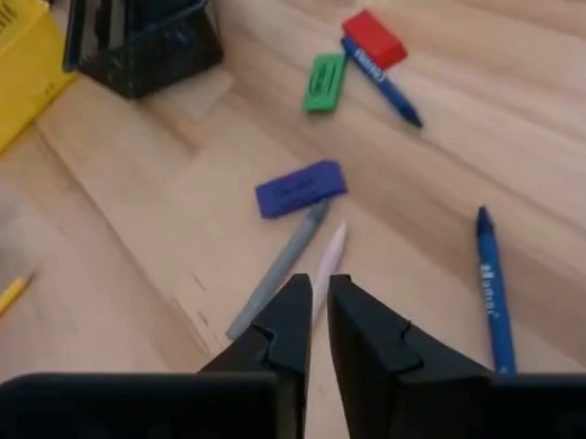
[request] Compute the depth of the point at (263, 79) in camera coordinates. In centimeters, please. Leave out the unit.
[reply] 27.8
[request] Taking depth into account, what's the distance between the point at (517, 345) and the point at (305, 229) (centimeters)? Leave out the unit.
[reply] 10.9
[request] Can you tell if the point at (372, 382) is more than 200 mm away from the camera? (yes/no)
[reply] No.
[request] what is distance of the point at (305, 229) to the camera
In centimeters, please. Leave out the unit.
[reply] 21.3
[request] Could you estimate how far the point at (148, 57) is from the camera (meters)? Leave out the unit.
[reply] 0.274
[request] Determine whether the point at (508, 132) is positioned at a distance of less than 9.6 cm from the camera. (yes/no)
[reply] No.
